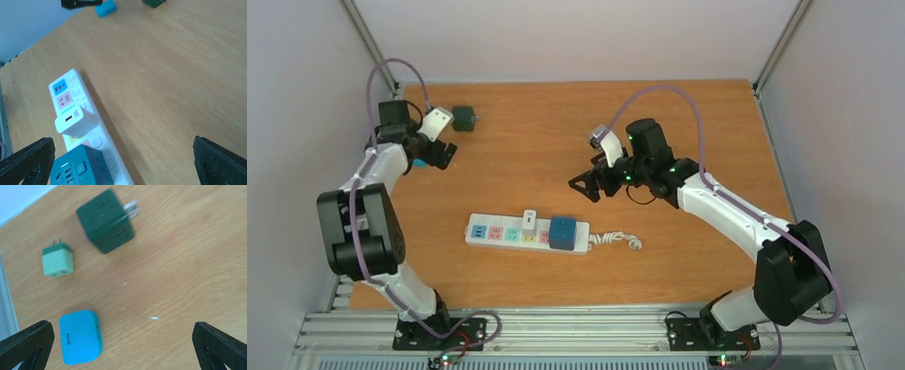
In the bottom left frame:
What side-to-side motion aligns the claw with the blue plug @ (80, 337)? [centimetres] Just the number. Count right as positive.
-5.6
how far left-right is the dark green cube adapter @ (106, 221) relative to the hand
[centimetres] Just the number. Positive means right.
-2.1
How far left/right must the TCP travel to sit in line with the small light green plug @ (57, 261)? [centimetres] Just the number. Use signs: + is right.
-10.0
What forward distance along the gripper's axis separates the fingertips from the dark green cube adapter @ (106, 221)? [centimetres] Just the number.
11.7
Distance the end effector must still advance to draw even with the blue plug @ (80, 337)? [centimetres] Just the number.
6.8
